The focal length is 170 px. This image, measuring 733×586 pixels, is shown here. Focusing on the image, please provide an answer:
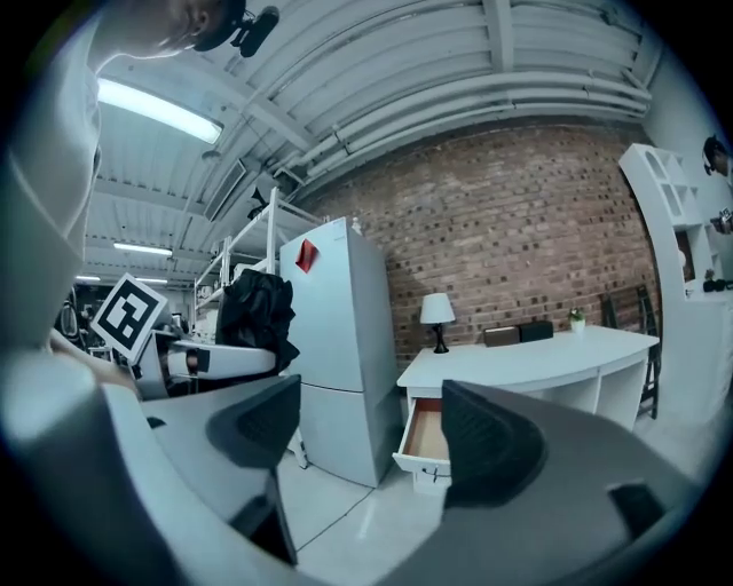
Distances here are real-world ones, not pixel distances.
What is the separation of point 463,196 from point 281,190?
194.6cm

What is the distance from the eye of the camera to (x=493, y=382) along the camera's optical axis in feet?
1.595

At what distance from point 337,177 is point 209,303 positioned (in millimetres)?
2462

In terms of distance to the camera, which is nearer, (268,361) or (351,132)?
(268,361)

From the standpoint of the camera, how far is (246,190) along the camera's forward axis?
1649 millimetres

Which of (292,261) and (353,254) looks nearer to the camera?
(353,254)

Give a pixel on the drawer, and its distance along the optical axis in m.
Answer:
(426, 432), 0.602 m

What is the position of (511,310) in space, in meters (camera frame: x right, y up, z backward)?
(0.926, -0.119, -0.930)

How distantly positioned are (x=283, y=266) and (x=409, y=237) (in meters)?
0.924

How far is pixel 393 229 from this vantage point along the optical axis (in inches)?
52.96

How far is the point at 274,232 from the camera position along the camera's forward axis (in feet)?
3.387

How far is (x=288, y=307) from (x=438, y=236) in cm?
123.2

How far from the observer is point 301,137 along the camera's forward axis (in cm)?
129.9

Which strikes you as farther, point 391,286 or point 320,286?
point 391,286

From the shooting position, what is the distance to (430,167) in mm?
1229

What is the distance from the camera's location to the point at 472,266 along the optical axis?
1063 millimetres

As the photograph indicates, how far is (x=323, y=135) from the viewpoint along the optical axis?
144.8 cm

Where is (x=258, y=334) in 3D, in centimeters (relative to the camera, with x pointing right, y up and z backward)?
(-11.0, -4.3, -15.4)
